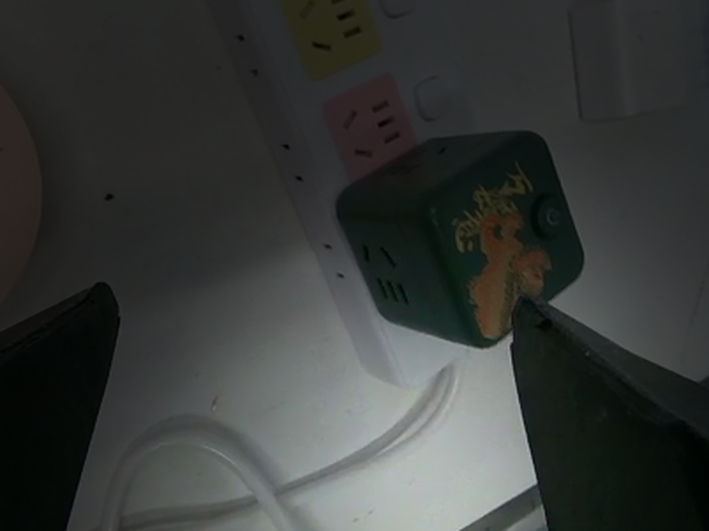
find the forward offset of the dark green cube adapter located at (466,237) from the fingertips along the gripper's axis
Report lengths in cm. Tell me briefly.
Roughly 4.9 centimetres.

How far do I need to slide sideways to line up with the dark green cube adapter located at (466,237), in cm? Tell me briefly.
About 4.3 centimetres to the right, I think.

